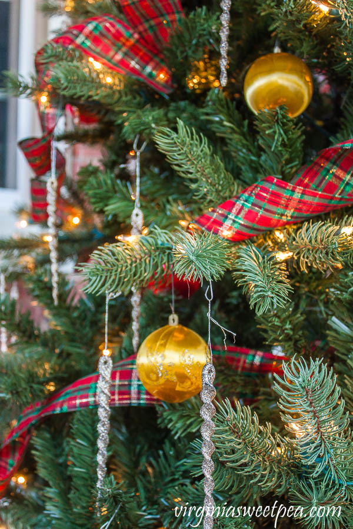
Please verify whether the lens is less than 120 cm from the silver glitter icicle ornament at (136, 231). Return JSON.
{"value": true}
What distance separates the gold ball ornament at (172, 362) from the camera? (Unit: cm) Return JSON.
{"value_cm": 47.4}
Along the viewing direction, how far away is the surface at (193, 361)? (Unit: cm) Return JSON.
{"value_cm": 47.6}
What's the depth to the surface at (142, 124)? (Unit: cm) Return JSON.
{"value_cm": 54.6}
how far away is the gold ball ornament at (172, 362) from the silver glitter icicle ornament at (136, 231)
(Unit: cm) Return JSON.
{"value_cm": 12.6}
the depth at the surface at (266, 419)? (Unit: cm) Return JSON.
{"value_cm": 50.7}
